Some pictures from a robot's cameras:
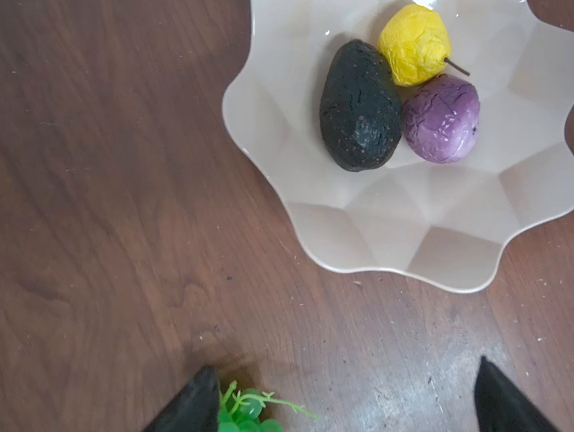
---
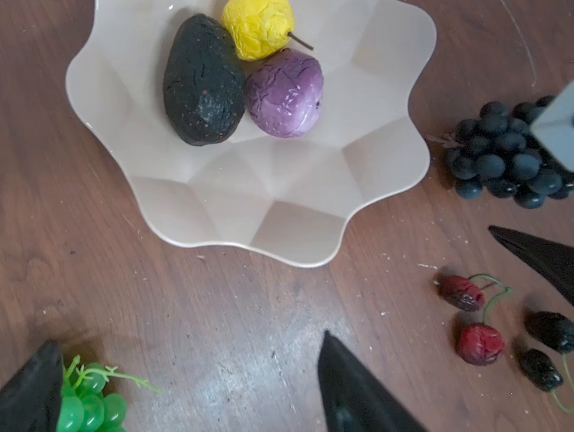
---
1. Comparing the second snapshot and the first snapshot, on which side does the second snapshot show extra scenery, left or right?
right
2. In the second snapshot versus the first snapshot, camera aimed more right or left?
right
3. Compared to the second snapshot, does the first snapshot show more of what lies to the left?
yes
